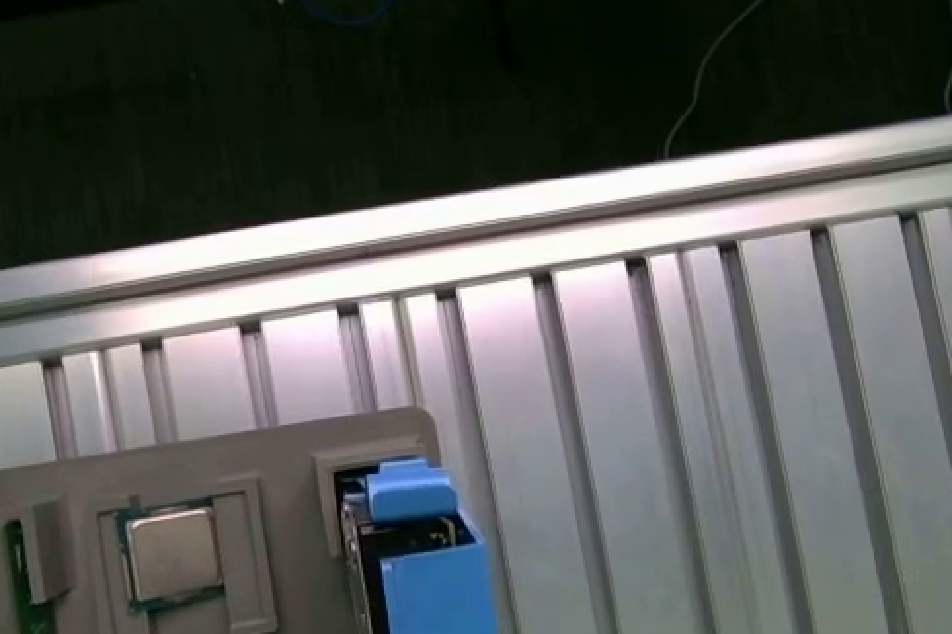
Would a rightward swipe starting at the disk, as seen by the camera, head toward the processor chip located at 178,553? No
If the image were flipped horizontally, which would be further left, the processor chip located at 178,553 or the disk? The disk
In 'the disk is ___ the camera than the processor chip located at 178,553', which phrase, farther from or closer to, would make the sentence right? Closer to
